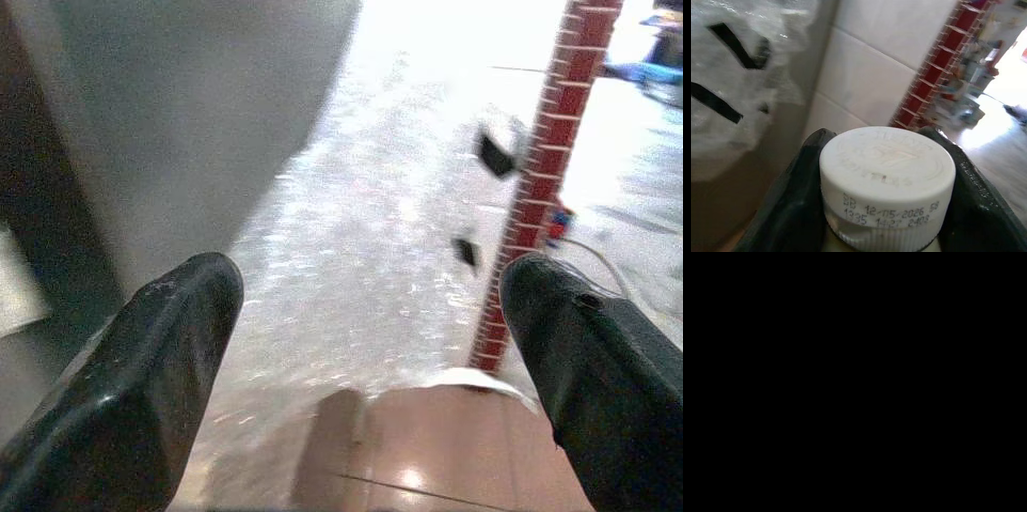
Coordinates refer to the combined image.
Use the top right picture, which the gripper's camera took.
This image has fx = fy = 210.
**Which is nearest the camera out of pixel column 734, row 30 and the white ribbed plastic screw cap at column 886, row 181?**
white ribbed plastic screw cap at column 886, row 181

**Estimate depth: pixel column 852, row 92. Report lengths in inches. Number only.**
27.8

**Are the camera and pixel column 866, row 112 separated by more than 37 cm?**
yes

